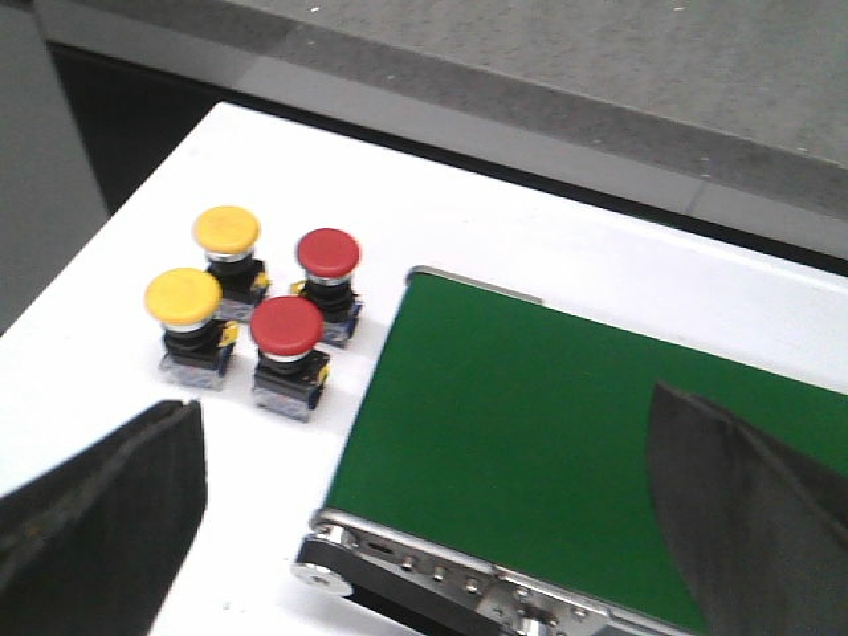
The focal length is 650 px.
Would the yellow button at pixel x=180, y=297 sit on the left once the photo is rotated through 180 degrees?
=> No
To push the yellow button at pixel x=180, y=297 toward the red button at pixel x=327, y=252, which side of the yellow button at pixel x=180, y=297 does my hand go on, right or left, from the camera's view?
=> Left
